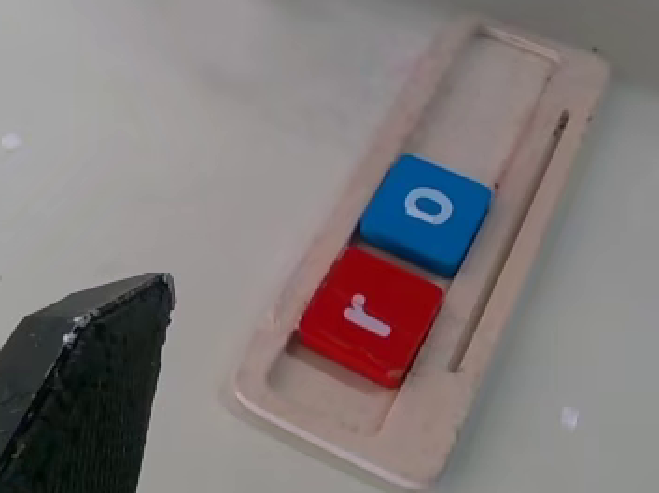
> Estimate the blue block's real width, not how big it looks in the image. (Unit: centimeters) Round it. Don't use digits.
Three centimetres
> Estimate the camera's range to the blue block. (Unit: centimeters) Round it. Don't use digits.
Twenty-two centimetres
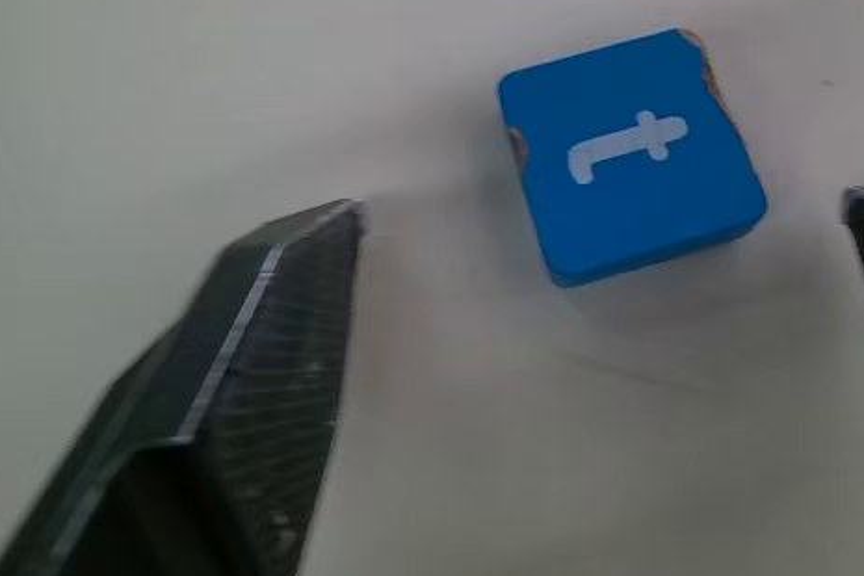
> Estimate the camera's range to the blue block. (Unit: centimeters) Round it. Don't use digits.
Ten centimetres
